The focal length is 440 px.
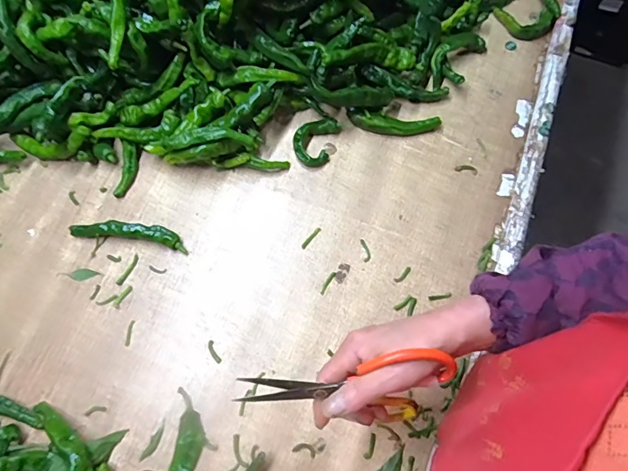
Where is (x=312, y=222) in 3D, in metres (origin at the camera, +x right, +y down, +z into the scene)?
(-0.001, -0.017, 0.570)

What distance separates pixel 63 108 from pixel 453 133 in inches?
20.44

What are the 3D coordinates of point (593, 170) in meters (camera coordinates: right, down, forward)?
(0.942, -0.218, 1.476)

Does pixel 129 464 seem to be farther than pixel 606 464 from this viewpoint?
Yes

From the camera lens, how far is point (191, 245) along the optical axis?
565 mm

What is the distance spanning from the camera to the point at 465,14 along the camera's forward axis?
2.090 ft

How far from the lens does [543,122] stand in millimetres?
585

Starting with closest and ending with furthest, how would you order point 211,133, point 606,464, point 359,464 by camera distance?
1. point 606,464
2. point 359,464
3. point 211,133

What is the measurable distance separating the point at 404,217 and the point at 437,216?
0.137 ft

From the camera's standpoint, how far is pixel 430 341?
34.4cm

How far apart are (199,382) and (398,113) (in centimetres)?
44.3

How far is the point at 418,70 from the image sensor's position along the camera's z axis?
616 mm

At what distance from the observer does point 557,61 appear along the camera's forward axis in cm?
62.2

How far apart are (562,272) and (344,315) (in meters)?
0.248

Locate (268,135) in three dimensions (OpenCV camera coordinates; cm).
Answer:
(-6.4, -14.1, 61.7)

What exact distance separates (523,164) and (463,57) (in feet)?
0.648

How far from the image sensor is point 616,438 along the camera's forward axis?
206mm

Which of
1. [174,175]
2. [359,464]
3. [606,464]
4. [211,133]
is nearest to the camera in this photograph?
[606,464]

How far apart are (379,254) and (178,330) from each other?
0.265 m

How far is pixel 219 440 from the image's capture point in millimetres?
487

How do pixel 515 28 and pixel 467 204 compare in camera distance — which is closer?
pixel 467 204

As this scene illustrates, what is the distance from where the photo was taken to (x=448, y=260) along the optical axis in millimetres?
551

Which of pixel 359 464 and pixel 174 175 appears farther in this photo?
pixel 174 175
